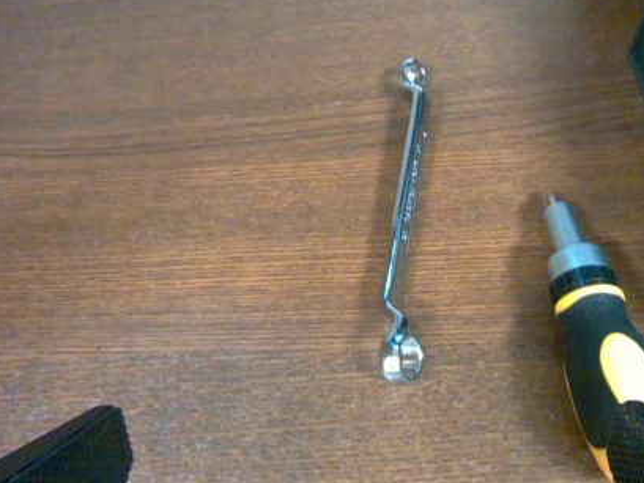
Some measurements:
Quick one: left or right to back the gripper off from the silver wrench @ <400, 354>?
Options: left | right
left

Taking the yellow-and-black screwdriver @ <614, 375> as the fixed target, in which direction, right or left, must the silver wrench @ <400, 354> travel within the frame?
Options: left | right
right

